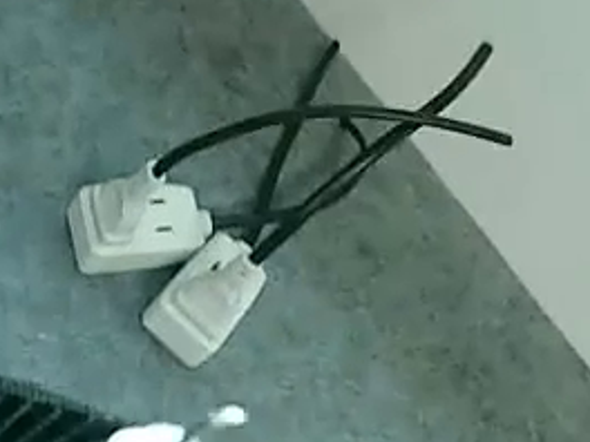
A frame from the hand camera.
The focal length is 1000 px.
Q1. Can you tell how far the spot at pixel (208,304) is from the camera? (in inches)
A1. 14 inches.

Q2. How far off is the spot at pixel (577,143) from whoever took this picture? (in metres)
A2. 0.44 metres.

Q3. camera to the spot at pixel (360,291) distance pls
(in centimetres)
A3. 43 centimetres.

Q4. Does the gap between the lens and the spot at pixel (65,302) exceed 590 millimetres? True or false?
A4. False.

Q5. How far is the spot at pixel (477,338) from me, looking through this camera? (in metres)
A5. 0.45 metres.

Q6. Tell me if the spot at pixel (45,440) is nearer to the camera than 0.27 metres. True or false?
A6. True.

